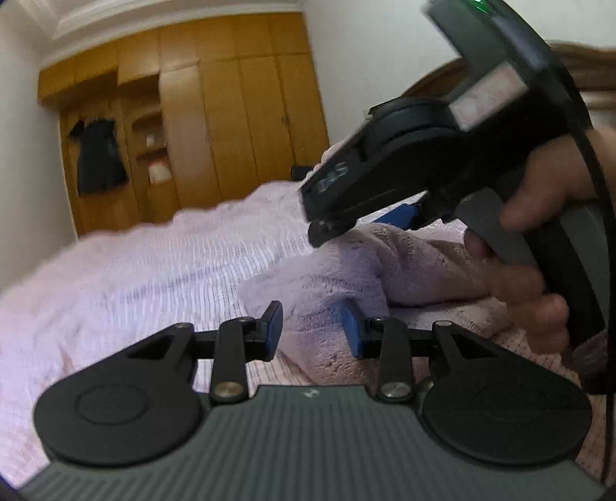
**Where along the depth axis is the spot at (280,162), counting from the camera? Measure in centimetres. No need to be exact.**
296 cm from the camera.

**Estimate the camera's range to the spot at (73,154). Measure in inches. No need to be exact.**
Around 104 in.

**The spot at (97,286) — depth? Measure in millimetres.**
Looks like 409 mm.

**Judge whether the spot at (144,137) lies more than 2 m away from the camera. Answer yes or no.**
Yes

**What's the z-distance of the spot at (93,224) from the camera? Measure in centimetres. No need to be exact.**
Roughly 292 cm.

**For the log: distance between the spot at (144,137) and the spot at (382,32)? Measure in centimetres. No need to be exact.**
About 290 cm.

